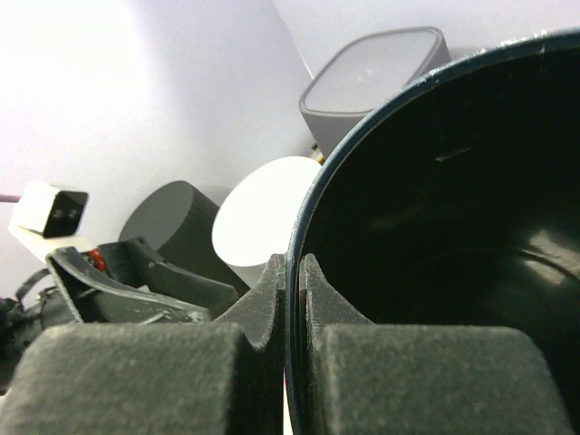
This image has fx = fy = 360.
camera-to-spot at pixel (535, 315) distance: 0.18m
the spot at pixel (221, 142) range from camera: 0.82m
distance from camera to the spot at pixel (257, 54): 0.81m
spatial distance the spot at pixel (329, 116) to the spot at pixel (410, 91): 0.40m
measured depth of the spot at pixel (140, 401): 0.03m
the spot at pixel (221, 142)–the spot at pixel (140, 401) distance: 0.83m
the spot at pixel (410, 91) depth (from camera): 0.14m
